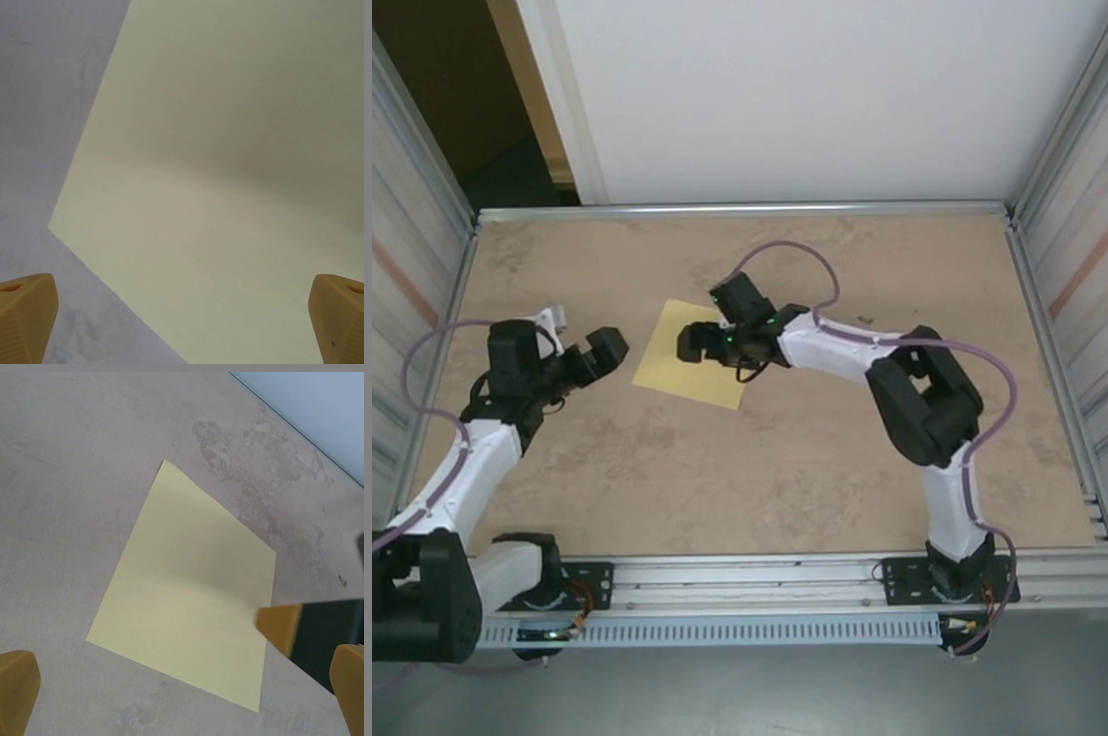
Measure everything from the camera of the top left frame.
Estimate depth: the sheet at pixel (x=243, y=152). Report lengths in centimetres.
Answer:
14.0 centimetres
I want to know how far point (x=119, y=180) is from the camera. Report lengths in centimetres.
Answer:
17.7 centimetres
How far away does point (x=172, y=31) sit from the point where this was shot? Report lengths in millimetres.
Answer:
159 millimetres
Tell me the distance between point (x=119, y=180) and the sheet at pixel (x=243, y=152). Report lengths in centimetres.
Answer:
7.7 centimetres
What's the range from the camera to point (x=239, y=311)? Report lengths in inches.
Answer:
5.6 inches
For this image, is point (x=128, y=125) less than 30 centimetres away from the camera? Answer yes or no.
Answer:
Yes
